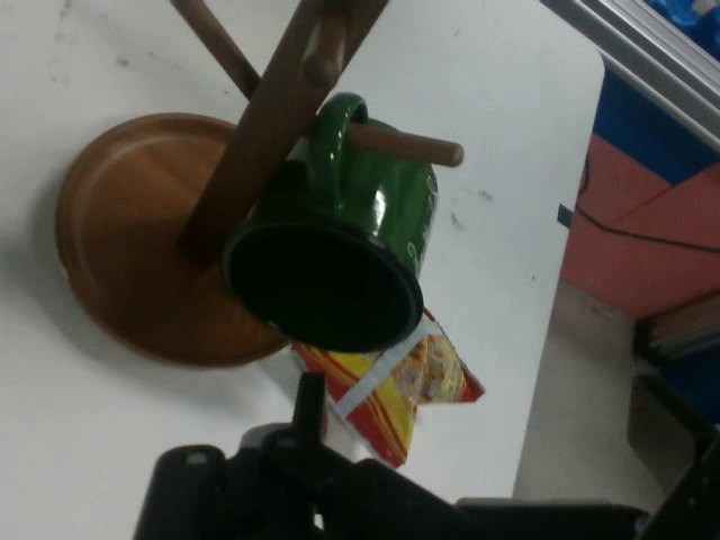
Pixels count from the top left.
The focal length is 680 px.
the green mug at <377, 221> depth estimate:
27.6 cm
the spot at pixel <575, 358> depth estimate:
128.2 cm
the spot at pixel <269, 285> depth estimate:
33.6 cm
